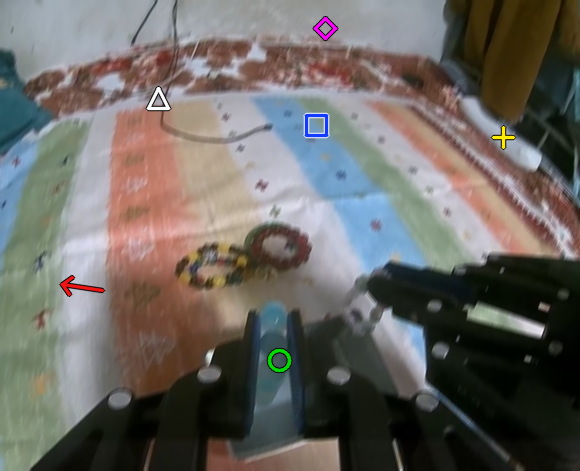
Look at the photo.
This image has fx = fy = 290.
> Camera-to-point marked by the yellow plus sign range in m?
0.79 metres.
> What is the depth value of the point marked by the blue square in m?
0.60 metres.
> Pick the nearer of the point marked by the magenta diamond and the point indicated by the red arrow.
The point indicated by the red arrow.
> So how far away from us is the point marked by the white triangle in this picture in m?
0.58 metres.
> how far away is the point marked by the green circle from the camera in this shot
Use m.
0.11 metres.
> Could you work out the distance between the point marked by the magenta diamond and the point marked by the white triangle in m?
0.71 metres.
